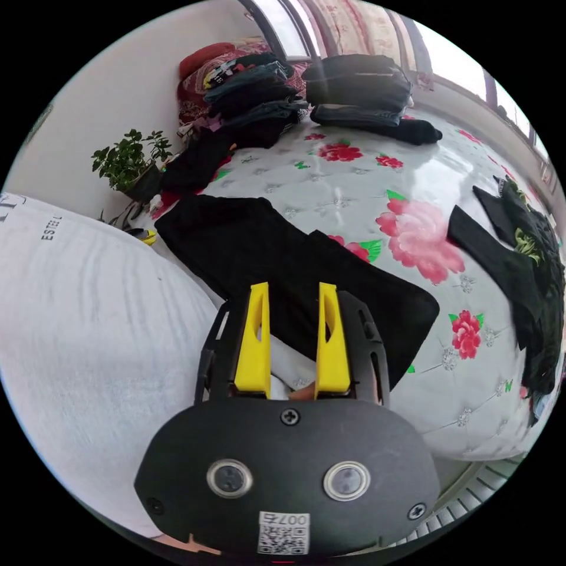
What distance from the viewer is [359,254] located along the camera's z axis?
0.988ft

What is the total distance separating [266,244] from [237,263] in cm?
7.2

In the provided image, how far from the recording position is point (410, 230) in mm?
286

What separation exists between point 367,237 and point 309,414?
13.63 inches

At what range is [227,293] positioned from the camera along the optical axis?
324mm

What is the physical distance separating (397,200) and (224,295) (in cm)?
46.7

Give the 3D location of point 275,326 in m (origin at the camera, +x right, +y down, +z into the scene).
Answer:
(-0.011, 0.067, 0.280)

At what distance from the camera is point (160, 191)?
28.00 inches

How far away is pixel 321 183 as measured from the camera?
0.407m

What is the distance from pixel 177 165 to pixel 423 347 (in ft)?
3.384

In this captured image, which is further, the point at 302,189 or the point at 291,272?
the point at 302,189

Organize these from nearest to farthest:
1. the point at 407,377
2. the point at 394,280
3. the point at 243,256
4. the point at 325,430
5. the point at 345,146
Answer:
1. the point at 325,430
2. the point at 407,377
3. the point at 394,280
4. the point at 243,256
5. the point at 345,146

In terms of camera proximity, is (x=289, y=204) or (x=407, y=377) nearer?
(x=407, y=377)

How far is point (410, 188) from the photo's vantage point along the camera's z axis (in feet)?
1.068

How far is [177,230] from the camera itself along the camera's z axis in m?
0.434

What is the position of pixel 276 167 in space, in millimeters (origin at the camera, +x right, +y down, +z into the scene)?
(-19, -422, 497)

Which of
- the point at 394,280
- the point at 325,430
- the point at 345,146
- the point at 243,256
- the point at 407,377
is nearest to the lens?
the point at 325,430

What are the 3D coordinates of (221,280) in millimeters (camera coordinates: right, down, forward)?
(-127, -14, 336)

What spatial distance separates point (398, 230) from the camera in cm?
29.5

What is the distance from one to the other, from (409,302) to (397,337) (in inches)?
2.51

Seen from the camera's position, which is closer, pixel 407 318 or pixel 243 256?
pixel 407 318

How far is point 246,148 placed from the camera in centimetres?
64.9

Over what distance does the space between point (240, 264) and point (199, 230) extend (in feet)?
0.626
